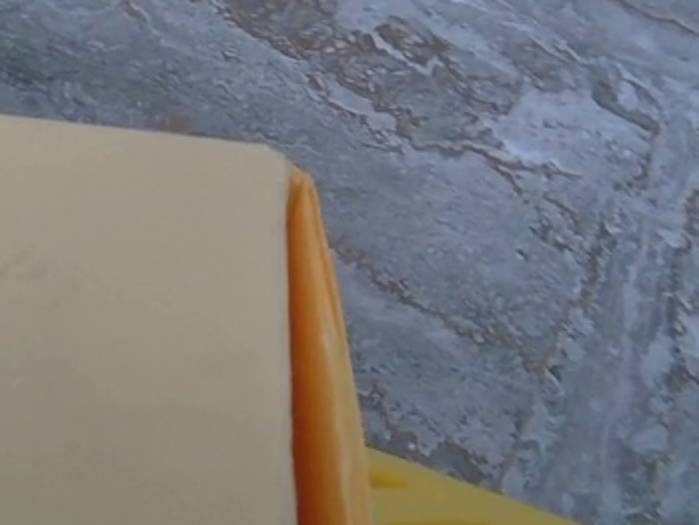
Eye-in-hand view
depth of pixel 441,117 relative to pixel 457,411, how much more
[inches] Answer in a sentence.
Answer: The range offset of pixel 441,117 beyond pixel 457,411 is 1.3 inches.
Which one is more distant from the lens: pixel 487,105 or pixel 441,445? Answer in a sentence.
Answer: In terms of distance to the camera, between pixel 487,105 and pixel 441,445 the larger belongs to pixel 487,105.
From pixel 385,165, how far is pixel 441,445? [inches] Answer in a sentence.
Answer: In the real scene, pixel 385,165 and pixel 441,445 are separated by 3.1 inches, point to point.
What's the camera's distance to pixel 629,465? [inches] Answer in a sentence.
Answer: The scene depth at pixel 629,465 is 8.5 inches.
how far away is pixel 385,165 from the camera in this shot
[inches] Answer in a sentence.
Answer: Seen from the camera, pixel 385,165 lies at a depth of 8.9 inches.
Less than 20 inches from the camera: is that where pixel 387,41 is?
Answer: yes
